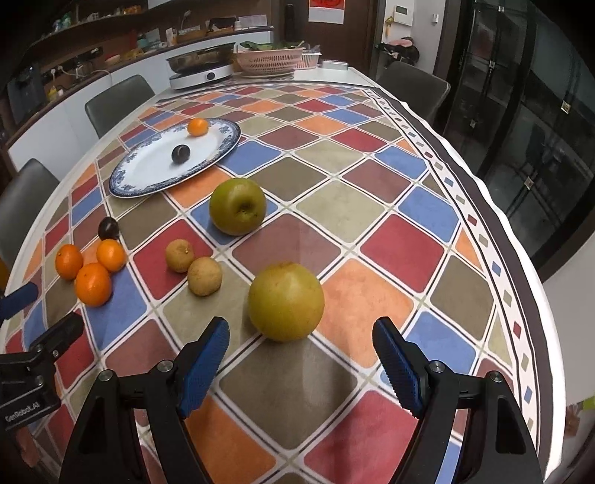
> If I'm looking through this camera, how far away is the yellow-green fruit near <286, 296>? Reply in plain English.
The range from the camera to the yellow-green fruit near <286, 296> is 12.0cm.
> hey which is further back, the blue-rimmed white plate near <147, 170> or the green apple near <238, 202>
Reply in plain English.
Of the blue-rimmed white plate near <147, 170> and the green apple near <238, 202>, the one with the larger depth is the blue-rimmed white plate.
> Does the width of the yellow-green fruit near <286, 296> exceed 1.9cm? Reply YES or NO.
YES.
